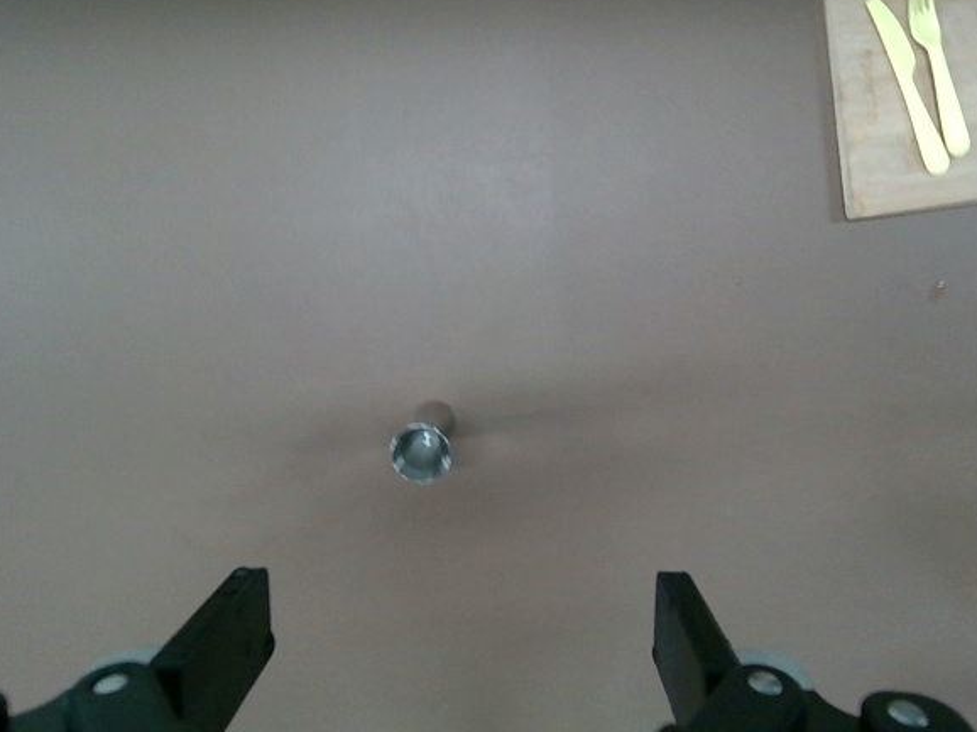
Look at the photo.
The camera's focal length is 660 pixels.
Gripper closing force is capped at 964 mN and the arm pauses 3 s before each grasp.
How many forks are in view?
One
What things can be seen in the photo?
A small metal cup, a knife, a fork, a board and two black gripper fingers
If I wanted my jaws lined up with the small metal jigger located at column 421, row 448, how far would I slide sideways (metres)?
0.061 m left
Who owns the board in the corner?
The photo can't show who owns the board.
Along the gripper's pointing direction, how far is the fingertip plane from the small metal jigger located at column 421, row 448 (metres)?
0.374 m
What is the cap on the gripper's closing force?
964 mN
